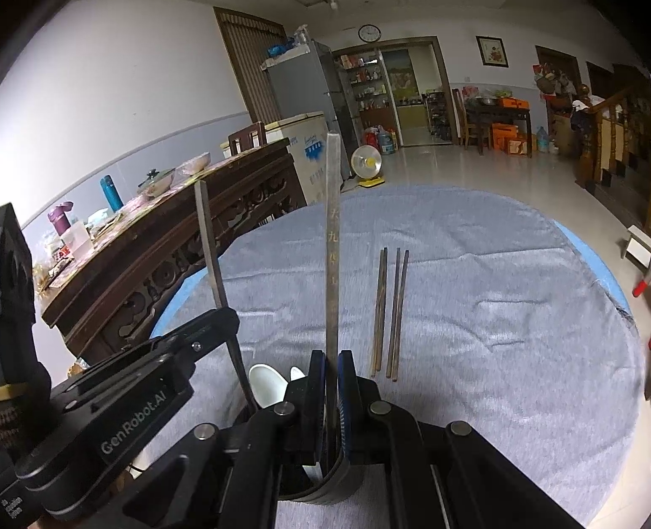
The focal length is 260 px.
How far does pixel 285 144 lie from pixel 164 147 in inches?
43.57

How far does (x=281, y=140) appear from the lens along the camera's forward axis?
3.027ft

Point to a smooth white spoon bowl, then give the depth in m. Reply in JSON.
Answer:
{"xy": [266, 386], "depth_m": 0.147}

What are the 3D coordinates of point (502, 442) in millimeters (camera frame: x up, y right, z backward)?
(-157, 163, -151)

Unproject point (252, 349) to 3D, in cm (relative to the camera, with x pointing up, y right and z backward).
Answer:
(-11.8, -10.3, -33.9)

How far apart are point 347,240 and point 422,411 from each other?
36.9 centimetres

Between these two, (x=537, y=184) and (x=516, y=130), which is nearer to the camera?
(x=537, y=184)

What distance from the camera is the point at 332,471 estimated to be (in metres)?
0.105

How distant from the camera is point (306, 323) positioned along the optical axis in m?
0.356

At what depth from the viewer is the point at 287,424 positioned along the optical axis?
0.222ft

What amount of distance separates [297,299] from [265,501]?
36.9 cm

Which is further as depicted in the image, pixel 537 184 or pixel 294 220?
pixel 537 184

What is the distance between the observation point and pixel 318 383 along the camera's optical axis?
0.301 feet

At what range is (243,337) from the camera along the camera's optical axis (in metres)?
0.365

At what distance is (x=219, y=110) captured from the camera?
1873 mm

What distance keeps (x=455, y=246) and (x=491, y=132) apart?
4.215m

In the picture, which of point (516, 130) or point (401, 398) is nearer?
point (401, 398)

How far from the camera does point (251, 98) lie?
7.321 feet
